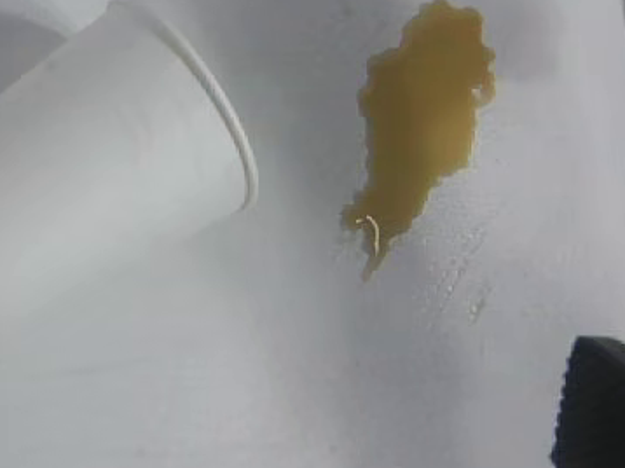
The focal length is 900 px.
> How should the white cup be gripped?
Gently, so it isn't crushed
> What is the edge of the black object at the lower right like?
Ridged, with small bumps
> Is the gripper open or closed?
Can't tell from this view
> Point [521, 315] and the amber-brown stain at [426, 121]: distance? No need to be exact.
3 inches.
